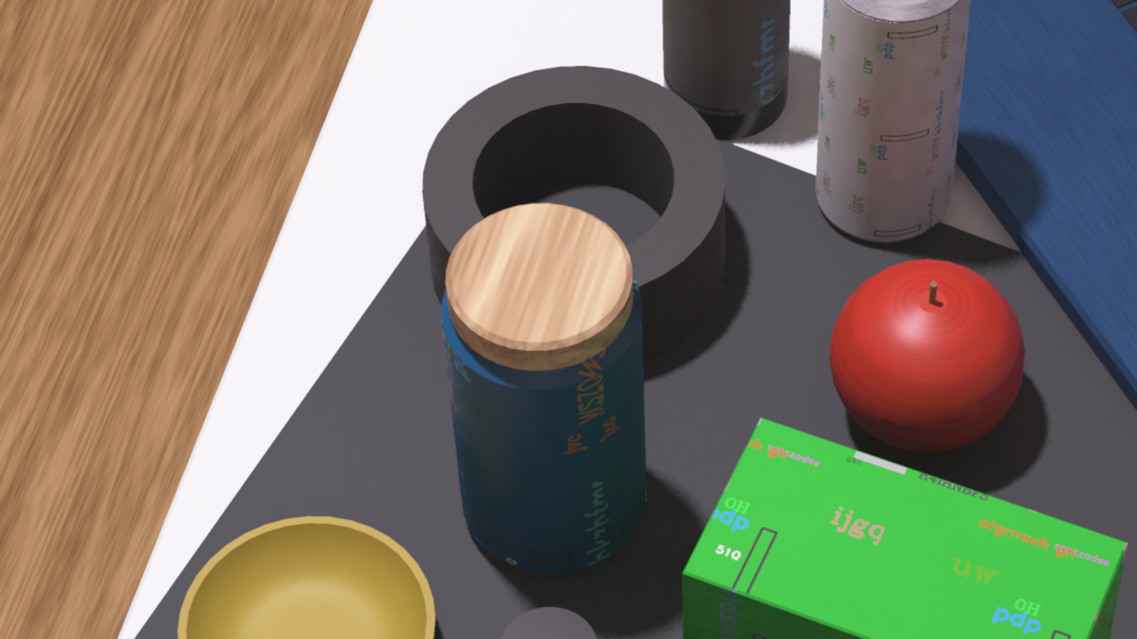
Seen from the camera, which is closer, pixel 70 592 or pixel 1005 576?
pixel 1005 576

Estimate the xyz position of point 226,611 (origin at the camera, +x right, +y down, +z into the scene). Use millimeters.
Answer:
(-122, 104, 1123)

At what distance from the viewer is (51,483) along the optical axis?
2050 mm

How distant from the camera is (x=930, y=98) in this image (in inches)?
45.52

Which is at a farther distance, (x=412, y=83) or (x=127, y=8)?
(x=127, y=8)

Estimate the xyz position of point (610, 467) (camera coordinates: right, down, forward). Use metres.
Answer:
(0.015, 0.051, 1.092)

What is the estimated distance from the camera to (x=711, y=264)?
1.188 metres

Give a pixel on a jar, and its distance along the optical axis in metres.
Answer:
(546, 387), 1.041 metres

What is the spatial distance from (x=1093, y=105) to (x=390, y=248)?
0.283 metres

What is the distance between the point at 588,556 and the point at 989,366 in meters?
0.158

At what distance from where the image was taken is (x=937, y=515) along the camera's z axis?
105.0 cm

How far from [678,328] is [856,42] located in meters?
0.133

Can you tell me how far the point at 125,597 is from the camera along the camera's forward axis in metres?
1.995

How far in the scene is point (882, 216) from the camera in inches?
47.51

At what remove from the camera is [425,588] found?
1.113 meters

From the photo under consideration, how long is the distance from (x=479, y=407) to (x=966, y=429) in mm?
185

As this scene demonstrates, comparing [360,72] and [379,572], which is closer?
[379,572]

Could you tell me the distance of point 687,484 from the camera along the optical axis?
3.804 ft
